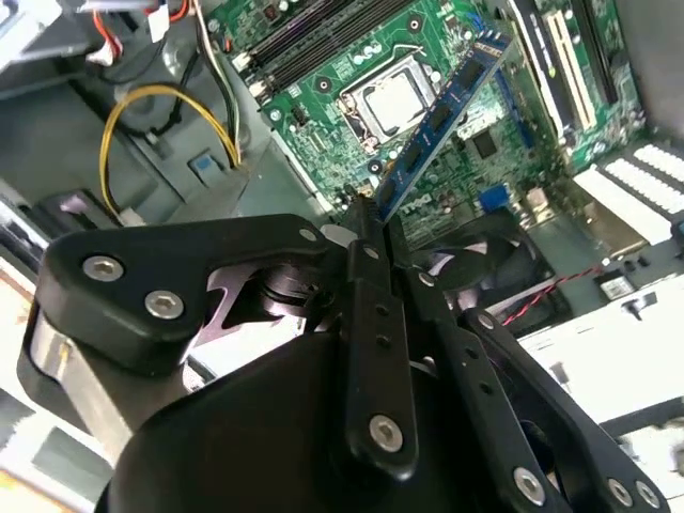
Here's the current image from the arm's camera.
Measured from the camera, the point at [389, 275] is 12.0 cm away.
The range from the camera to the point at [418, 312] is 11.0 cm.
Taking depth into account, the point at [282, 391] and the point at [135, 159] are 32.0 cm apart.
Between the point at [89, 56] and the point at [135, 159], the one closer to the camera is the point at [89, 56].
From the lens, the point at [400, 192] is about 16.1 cm away.
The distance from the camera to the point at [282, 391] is 7.4 cm.
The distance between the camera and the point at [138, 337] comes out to 6.9 cm.
